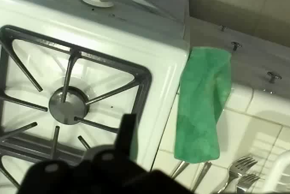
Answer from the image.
Prompt: Which one is more distant from the lens: the green rag at column 203, row 105 or the basket at column 280, row 166?
Response: the green rag

Prompt: From this photo, how wide is the green rag at column 203, row 105? Say it as you would aloud.
Response: eight centimetres

